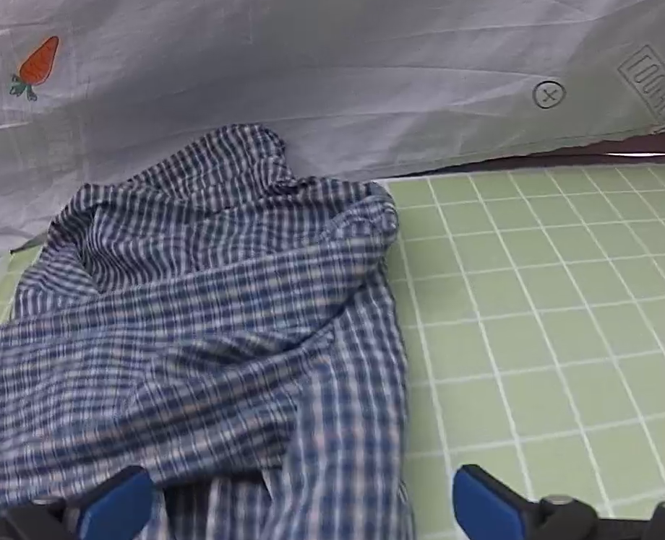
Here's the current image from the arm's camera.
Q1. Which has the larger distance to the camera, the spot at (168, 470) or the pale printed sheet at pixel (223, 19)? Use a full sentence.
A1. Depth comparison of the spot at (168, 470) and the pale printed sheet at pixel (223, 19): the farther is the pale printed sheet at pixel (223, 19).

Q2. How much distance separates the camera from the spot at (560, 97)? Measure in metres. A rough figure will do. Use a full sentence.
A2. The photo places the spot at (560, 97) at a depth of 0.41 metres.

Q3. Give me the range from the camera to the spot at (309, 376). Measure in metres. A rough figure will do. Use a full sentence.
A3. The spot at (309, 376) sits 0.27 metres from the camera.

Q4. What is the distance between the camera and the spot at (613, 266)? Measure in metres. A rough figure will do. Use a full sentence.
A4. The camera is separated from the spot at (613, 266) by 0.35 metres.

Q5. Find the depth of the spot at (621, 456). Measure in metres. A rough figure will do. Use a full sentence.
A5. The spot at (621, 456) lies at roughly 0.24 metres from the camera.

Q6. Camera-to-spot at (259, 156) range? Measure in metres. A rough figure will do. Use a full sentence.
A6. The spot at (259, 156) has a depth from the camera of 0.45 metres.

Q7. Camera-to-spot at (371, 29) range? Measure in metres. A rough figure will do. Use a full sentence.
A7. The spot at (371, 29) sits 0.41 metres from the camera.

